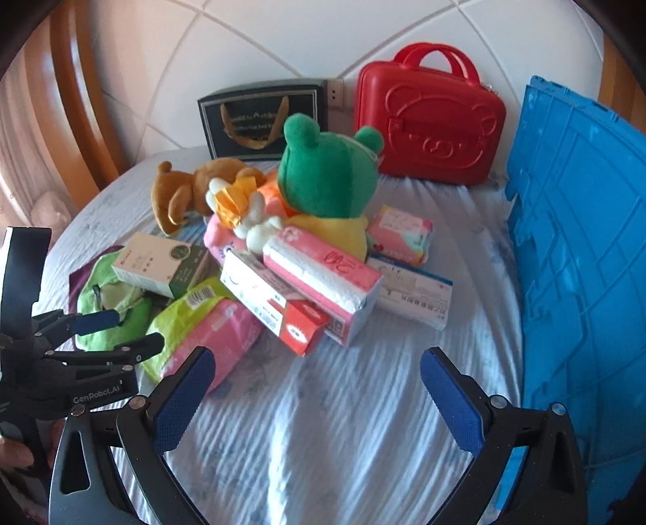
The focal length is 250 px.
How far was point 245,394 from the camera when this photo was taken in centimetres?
23.0

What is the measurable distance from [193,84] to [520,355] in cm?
88.8

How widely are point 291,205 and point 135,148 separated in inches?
32.20

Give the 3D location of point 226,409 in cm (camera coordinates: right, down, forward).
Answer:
(-9.6, 13.9, 22.0)

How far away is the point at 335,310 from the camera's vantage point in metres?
0.210

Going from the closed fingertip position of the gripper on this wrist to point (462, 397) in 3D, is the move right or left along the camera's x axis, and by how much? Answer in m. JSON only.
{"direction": "right", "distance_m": 0.050}

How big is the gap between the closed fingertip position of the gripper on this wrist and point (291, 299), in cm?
9.7

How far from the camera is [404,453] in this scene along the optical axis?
0.614 feet

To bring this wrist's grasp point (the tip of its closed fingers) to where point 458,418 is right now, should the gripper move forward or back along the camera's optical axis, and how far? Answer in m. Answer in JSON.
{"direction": "back", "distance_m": 0.059}

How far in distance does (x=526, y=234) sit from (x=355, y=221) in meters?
0.225

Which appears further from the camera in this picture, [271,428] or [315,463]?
[271,428]

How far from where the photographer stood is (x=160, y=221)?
314 mm

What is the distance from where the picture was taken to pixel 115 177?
1.997 feet

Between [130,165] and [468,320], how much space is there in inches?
42.18

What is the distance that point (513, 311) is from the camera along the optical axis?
0.263 metres

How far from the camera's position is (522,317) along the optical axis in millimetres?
256

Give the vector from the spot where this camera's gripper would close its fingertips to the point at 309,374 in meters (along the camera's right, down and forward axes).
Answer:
(-0.010, 0.066, 0.114)

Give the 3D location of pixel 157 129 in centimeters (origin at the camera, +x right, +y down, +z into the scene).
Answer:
(-51.7, -46.9, 57.3)

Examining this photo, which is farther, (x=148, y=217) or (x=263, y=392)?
(x=148, y=217)

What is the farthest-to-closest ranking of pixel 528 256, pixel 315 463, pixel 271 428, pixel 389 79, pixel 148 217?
pixel 148 217, pixel 389 79, pixel 528 256, pixel 271 428, pixel 315 463

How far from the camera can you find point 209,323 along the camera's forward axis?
9.59 inches

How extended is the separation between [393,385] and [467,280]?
0.178 metres

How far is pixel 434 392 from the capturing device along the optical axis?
3.64 inches

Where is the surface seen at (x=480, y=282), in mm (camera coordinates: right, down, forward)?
(228, 9, 299)

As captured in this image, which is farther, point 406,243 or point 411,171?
point 411,171

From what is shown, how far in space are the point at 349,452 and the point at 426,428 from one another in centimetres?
8.1

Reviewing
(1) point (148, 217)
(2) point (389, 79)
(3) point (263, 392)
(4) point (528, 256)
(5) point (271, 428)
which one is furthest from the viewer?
(1) point (148, 217)
